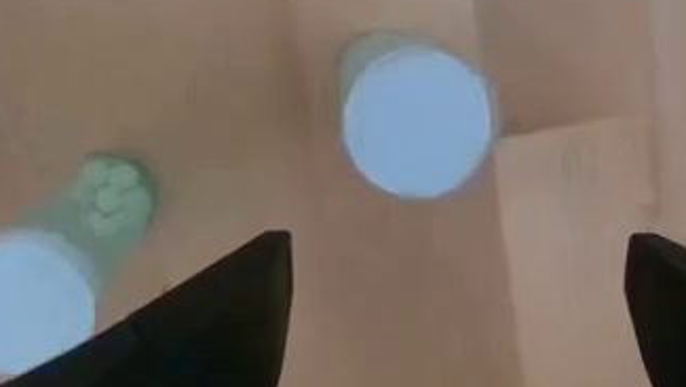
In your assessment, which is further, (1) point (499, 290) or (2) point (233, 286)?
(1) point (499, 290)

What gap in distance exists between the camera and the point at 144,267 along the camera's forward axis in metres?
0.187

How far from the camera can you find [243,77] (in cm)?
17.2

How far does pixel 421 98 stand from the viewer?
0.109m

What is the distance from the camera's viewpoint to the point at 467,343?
0.203 metres

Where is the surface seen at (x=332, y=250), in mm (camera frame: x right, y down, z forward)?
(-3, 15, 190)

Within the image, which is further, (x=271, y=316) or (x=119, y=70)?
(x=119, y=70)

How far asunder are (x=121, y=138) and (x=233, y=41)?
0.037 m

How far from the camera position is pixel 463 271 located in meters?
0.195

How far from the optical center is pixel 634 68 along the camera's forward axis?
17.9 cm

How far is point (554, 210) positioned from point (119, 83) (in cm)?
12.0

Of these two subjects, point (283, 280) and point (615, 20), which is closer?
point (283, 280)

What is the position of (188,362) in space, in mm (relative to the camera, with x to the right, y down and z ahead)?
(-15, 16, 70)

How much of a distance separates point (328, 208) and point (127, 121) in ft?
0.182

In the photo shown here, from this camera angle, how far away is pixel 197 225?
184 millimetres

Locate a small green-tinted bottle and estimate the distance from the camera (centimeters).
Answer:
(416,117), 11.0 centimeters

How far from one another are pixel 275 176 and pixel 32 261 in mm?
76

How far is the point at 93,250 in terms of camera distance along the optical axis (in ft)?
0.425
